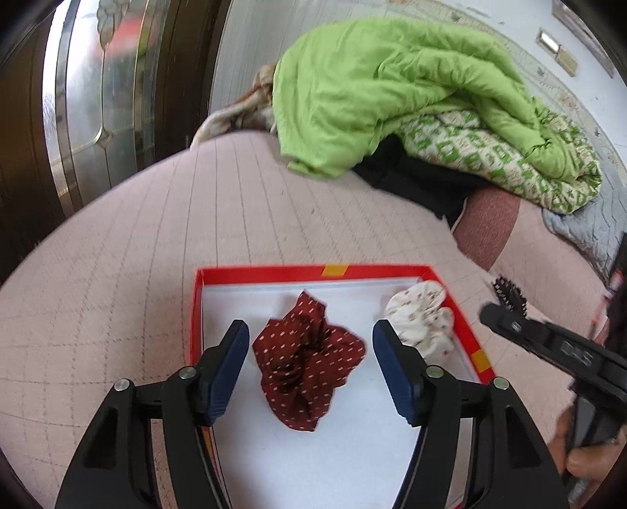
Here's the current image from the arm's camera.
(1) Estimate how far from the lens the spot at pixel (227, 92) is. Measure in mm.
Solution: It's 683 millimeters away.
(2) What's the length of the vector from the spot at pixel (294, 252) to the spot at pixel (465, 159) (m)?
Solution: It's about 0.368 meters.
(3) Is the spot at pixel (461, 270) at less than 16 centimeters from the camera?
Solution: No.
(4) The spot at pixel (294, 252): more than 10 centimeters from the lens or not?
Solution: Yes.
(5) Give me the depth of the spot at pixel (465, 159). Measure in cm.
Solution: Roughly 35.5 centimeters from the viewpoint.
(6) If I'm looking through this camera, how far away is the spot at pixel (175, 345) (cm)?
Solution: Roughly 15.8 centimeters.
